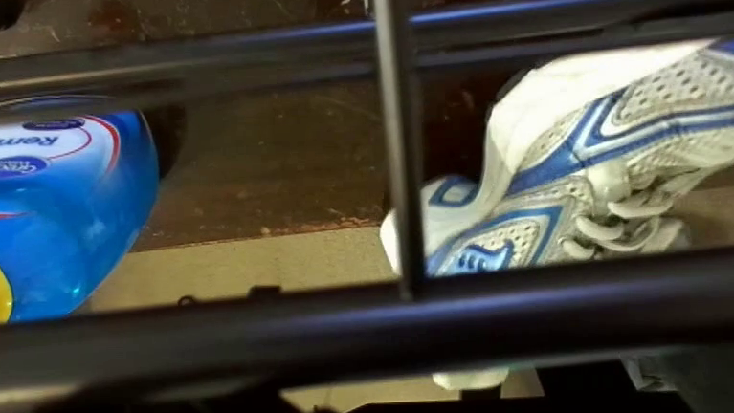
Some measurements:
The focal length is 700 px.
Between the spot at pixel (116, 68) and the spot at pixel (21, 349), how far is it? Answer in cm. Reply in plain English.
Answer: The Euclidean distance from the spot at pixel (21, 349) to the spot at pixel (116, 68) measures 17.2 centimetres.
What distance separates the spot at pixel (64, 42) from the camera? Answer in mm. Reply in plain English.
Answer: The spot at pixel (64, 42) lies at roughly 388 millimetres from the camera.
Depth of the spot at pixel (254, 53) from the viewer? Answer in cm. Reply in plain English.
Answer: The range from the camera to the spot at pixel (254, 53) is 25.1 centimetres.
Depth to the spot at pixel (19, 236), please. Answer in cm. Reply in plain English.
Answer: Along the camera's viewing axis, the spot at pixel (19, 236) is 29.0 centimetres out.
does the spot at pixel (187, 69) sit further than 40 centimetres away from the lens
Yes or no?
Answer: no
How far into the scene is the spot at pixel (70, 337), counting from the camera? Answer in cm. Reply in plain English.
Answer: The spot at pixel (70, 337) is at a depth of 9.8 centimetres.
